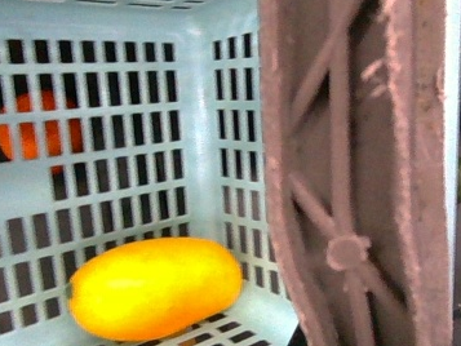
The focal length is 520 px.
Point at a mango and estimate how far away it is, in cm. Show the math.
Position in the image: (155, 285)
Endpoints: (68, 306), (242, 271)
Apparent size = √((242 - 68)² + (306 - 271)²) = 177 px
Real size ≈ 10.3 cm
Distance from the camera = focal length · real size / apparent size = 520 · 10.3 / 177 = 30.3 cm
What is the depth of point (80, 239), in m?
0.316
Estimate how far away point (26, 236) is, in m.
0.300
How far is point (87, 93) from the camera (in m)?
0.310
